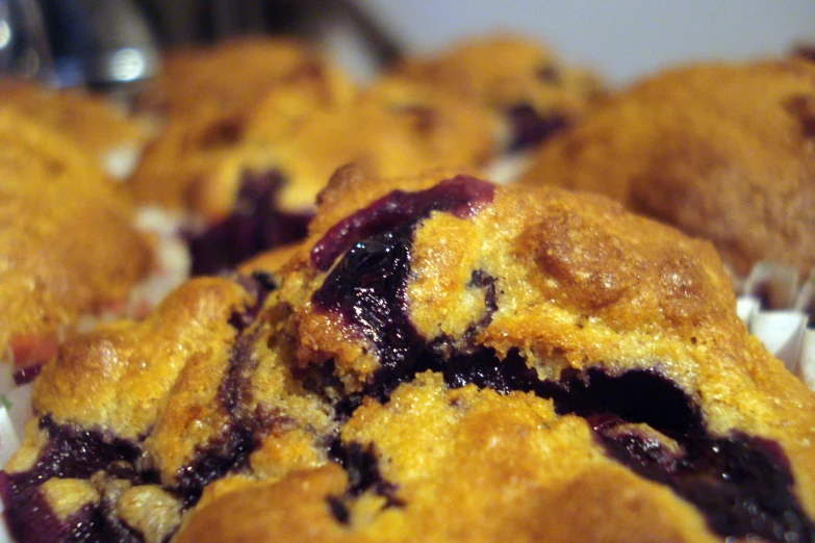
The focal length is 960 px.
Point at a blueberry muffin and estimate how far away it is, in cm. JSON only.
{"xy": [508, 84], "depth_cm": 23.5}
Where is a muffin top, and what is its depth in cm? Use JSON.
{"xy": [232, 75], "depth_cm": 25.6}
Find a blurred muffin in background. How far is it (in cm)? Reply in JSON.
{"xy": [284, 145], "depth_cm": 19.8}
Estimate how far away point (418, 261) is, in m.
0.13
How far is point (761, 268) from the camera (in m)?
0.16
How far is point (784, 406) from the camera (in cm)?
13.1
